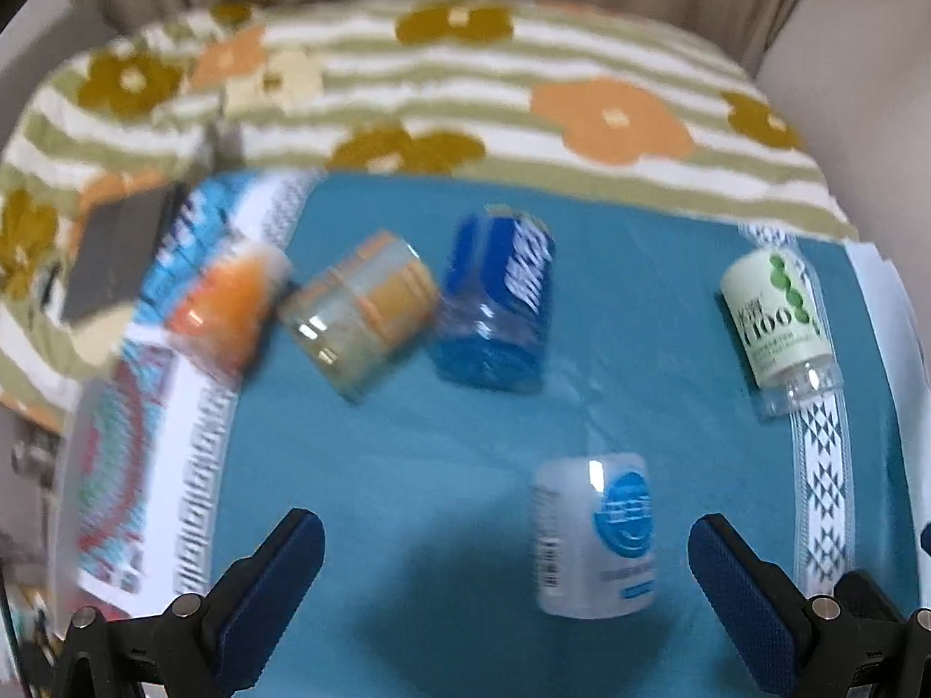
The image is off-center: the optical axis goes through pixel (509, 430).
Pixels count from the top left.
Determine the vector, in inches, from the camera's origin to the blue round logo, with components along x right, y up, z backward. (2.0, -2.3, -7.2)
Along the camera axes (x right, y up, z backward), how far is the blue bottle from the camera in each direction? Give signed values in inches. (-0.3, 1.5, -8.3)
